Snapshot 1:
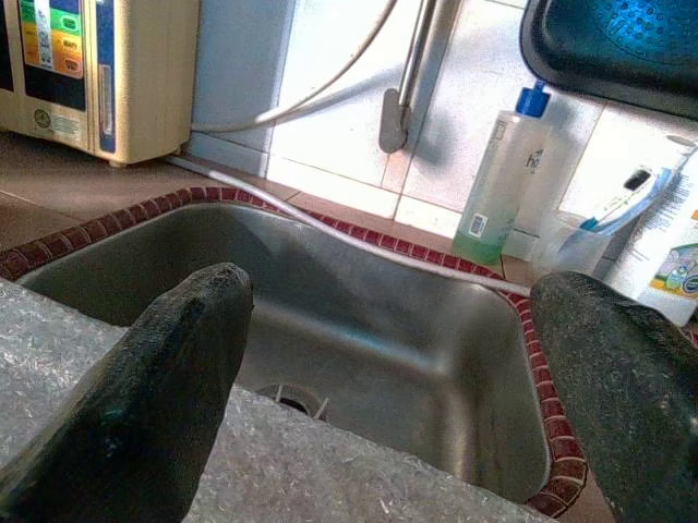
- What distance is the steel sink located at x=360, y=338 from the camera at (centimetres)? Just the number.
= 56.1
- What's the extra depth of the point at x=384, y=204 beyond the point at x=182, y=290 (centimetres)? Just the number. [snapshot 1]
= 51.9
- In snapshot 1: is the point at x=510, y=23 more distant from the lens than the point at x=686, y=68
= yep
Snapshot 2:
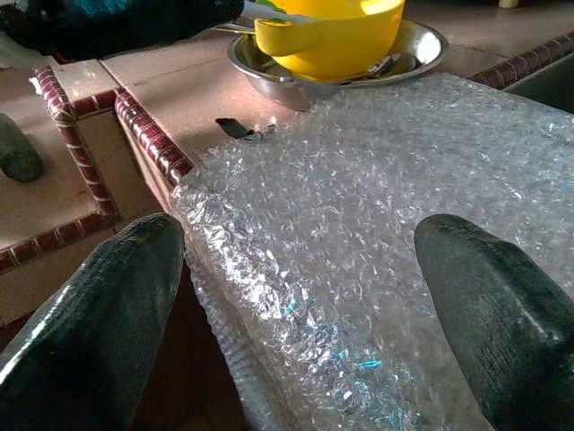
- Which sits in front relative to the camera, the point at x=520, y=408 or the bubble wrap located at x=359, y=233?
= point at x=520, y=408
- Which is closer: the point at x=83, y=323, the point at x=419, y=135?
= point at x=83, y=323
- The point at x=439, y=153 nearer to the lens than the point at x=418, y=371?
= nope
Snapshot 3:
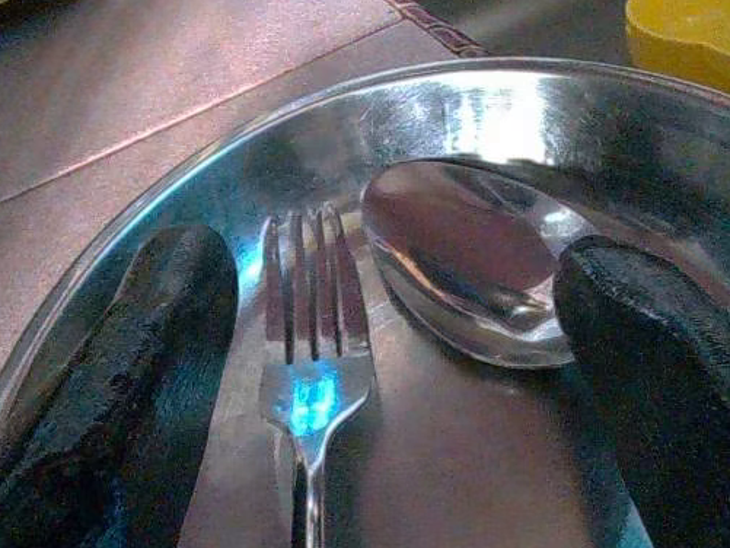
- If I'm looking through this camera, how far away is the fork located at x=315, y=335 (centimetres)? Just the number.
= 12.2
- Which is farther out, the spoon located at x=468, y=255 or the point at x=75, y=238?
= point at x=75, y=238
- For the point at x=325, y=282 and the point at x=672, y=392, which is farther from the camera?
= point at x=325, y=282
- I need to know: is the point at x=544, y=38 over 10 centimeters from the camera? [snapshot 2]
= yep
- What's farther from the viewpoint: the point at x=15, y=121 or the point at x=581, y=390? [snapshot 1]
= point at x=15, y=121
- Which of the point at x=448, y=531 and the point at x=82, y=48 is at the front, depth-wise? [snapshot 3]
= point at x=448, y=531
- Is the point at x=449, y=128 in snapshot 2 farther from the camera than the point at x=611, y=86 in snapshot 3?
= yep
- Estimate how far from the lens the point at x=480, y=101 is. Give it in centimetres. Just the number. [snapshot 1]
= 52.8
